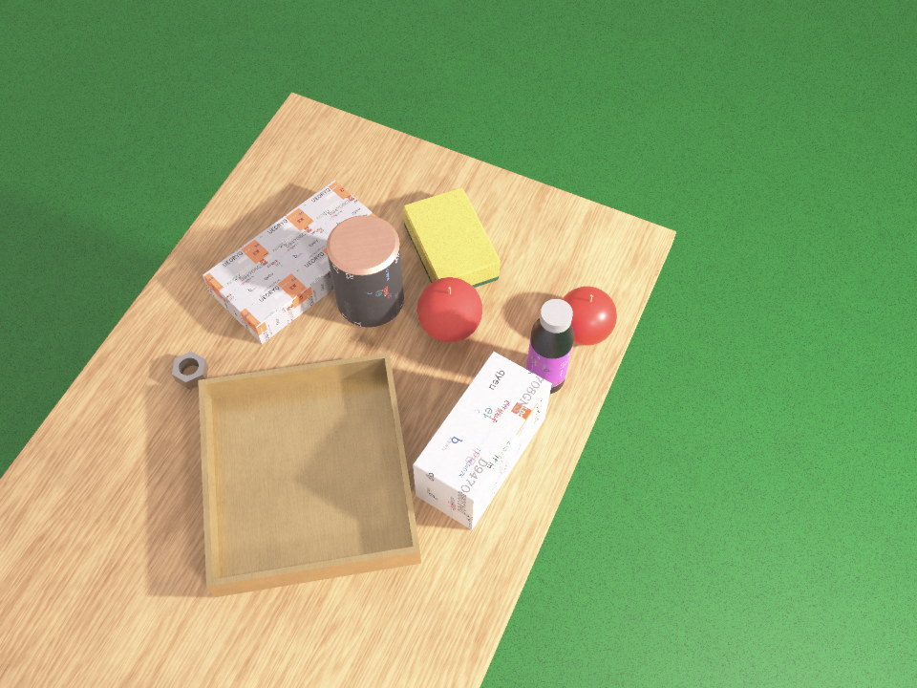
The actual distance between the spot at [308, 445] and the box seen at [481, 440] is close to 7.6 in.
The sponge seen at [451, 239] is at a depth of 41.4 in.
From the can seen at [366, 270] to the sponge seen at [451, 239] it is 5.7 in.
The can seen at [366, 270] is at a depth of 37.0 in.
